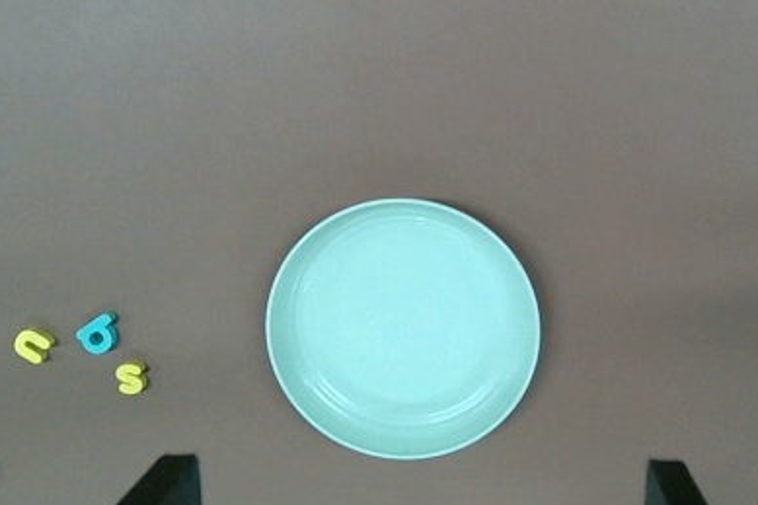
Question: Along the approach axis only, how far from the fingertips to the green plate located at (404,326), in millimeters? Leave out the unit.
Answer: 396

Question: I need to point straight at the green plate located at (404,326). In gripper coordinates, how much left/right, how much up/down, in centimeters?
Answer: left 4.2, down 8.0

